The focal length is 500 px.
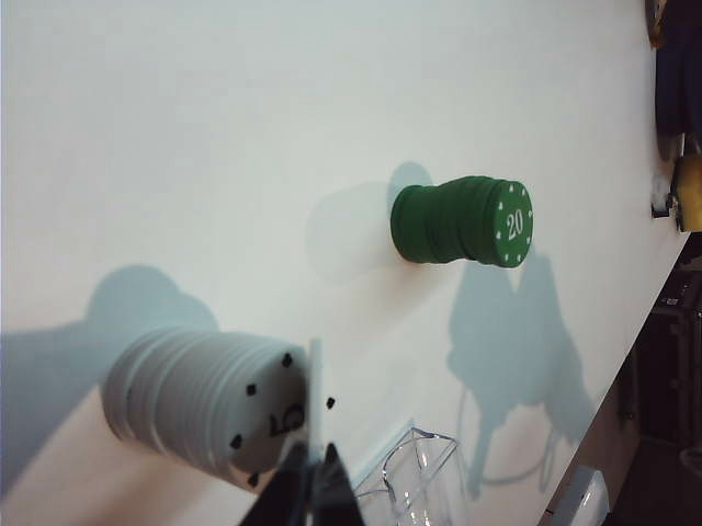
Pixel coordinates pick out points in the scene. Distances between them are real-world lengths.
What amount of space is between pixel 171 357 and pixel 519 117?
28.8 cm

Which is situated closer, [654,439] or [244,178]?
[244,178]

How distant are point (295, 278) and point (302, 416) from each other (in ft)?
0.241

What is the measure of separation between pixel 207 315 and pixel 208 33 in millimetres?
92

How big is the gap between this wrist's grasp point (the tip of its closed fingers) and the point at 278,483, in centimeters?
1.3

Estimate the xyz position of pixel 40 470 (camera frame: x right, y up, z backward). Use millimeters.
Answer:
(-86, -55, -133)

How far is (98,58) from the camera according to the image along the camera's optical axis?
0.450 ft

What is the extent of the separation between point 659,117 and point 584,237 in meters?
0.315

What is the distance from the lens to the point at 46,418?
0.438 feet

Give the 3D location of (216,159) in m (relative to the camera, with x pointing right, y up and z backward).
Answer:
(-0.048, 0.035, -0.167)

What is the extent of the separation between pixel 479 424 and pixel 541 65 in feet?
0.845

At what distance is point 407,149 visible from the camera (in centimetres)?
24.7

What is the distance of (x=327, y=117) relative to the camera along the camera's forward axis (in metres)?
0.204

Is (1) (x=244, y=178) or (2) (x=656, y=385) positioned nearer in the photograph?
(1) (x=244, y=178)

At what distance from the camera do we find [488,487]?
34.3 centimetres

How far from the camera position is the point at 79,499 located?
14.1 centimetres

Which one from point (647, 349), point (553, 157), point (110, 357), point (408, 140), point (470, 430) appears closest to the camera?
point (110, 357)

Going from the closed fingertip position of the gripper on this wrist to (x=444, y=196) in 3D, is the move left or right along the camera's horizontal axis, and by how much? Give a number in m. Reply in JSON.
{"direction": "right", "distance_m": 0.048}

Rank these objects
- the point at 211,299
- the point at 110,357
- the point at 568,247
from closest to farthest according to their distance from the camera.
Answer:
the point at 110,357, the point at 211,299, the point at 568,247

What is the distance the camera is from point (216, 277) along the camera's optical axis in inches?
6.68

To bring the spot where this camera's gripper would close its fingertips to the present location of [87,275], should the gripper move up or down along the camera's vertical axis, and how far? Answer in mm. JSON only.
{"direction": "up", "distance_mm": 35}

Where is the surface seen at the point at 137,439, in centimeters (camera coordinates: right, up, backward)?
(-6.3, -4.9, -14.1)

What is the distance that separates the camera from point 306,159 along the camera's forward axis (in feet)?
0.648

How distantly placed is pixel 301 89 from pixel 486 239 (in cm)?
9.7

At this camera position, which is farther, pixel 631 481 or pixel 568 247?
pixel 631 481

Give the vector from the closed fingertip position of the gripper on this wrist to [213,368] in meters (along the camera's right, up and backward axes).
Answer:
(-0.028, 0.012, -0.030)

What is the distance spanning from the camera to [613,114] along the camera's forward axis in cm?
50.6
